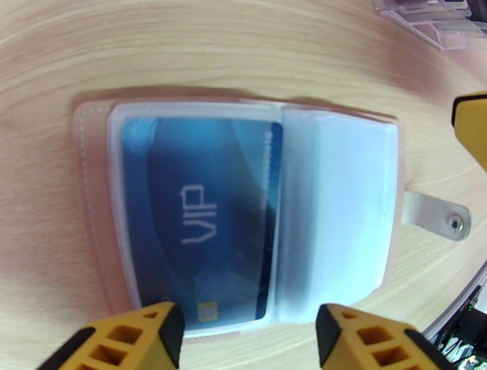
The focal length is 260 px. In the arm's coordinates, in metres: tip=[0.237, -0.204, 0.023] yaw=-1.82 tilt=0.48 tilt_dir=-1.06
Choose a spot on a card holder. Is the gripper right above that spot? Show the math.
Card holder: at (341, 207)
Going straight down, the gripper lands at: (243, 304)
Error right in the picture ≈ 0.042 m
Error up in the picture ≈ 0.038 m
Picture right, in the arm's axes = (cos(yaw), sin(yaw)) = (cos(-1.82), sin(-1.82)) = (-0.247, -0.969)
Picture up, in the arm's axes = (-sin(yaw), cos(yaw)) = (0.969, -0.247)
Move = error right * picture right + error up * picture up = 0.042 * (-0.247, -0.969) + 0.038 * (0.969, -0.247) = (0.026, -0.050) m
Goal = tip + move = (0.237, -0.204) + (0.026, -0.050) = (0.263, -0.254) m
Length of the move = sqrt(0.026^2 + (-0.050)^2) = 0.056 m
Lined up (within 0.02 m)? 0.056 >= 0.02, so no
